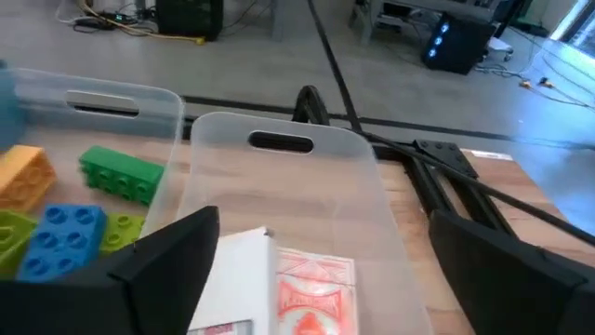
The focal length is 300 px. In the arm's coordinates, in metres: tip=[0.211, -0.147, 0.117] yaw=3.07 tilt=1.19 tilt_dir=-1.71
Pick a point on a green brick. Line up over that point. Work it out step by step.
Green brick: at (123, 175)
Spot straight below the gripper: below the picture
Offset right in the picture: about -0.134 m
Offset up in the picture: about 0.106 m
Picture right, in the arm's axes = (cos(yaw), sin(yaw)) = (cos(3.07), sin(3.07)) = (-0.997, 0.072)
Picture up, in the arm's axes = (-sin(yaw), cos(yaw)) = (-0.072, -0.997)
Move = offset right * picture right + offset up * picture up = -0.134 * (-0.997, 0.072) + 0.106 * (-0.072, -0.997) = (0.126, -0.115) m
Goal = tip + move = (0.211, -0.147) + (0.126, -0.115) = (0.337, -0.262) m
Distance to move = sqrt(0.126^2 + (-0.115)^2) = 0.171 m
Lined up to begin with (within 0.02 m)? 0.171 >= 0.02, so no
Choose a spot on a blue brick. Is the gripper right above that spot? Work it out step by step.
Blue brick: at (67, 235)
Spot straight below the gripper: below the picture
Offset right in the picture: about -0.143 m
Offset up in the picture: about 0.044 m
Picture right, in the arm's axes = (cos(yaw), sin(yaw)) = (cos(3.07), sin(3.07)) = (-0.997, 0.072)
Picture up, in the arm's axes = (-sin(yaw), cos(yaw)) = (-0.072, -0.997)
Move = offset right * picture right + offset up * picture up = -0.143 * (-0.997, 0.072) + 0.044 * (-0.072, -0.997) = (0.139, -0.054) m
Goal = tip + move = (0.211, -0.147) + (0.139, -0.054) = (0.350, -0.201) m
Distance to move = sqrt(0.139^2 + (-0.054)^2) = 0.149 m
Lined up (within 0.02 m)? 0.149 >= 0.02, so no
